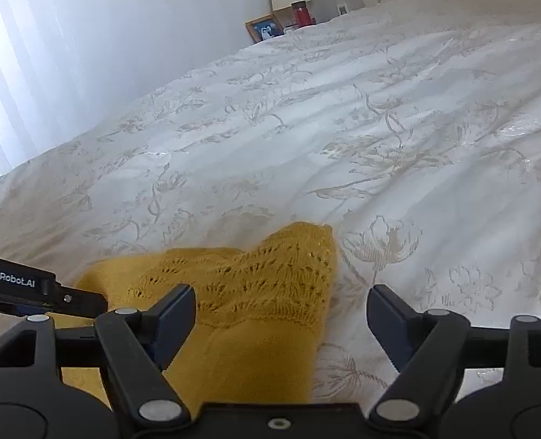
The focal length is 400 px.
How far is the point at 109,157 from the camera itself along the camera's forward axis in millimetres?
645

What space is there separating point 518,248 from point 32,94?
159.1 centimetres

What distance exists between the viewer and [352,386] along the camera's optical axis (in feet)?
0.563

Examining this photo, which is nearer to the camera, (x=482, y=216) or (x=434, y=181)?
(x=482, y=216)

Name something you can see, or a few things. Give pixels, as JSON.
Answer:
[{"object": "garment", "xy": [245, 294]}]

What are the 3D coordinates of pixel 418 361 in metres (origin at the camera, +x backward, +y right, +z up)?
(-0.072, 0.029, -0.028)

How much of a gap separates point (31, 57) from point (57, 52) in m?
0.107

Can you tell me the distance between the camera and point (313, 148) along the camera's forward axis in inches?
16.42

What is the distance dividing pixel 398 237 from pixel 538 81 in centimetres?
32.3

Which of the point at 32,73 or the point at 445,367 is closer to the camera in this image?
the point at 445,367

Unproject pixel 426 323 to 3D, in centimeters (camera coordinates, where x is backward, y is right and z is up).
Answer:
(-9.6, 4.0, -2.7)

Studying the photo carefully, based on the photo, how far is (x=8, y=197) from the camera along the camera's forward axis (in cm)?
64.9

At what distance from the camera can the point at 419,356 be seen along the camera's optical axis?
74 millimetres

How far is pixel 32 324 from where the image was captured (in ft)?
0.270

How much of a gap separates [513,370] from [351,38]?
2.948ft

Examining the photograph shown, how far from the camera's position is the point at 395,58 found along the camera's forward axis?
1.888 feet

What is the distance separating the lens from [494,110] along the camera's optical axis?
14.42 inches

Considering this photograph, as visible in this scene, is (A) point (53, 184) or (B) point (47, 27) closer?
(A) point (53, 184)
